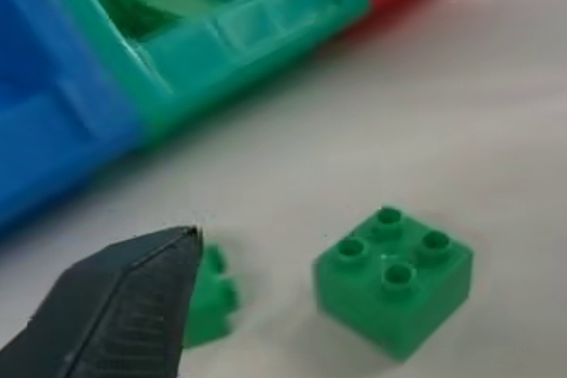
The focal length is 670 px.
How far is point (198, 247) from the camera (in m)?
0.101
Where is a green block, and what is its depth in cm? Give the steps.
Location: (394, 278)
Endpoints: (340, 242), (448, 314)
Span in the image = √((448 − 340)² + (314 − 242)²) = 130 px
True span ≈ 3.6 cm
Distance from the camera = focal length × true span ÷ span in the image = 670 × 3.6 ÷ 130 = 18.6 cm
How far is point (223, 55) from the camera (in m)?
0.240
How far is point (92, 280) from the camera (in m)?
0.074
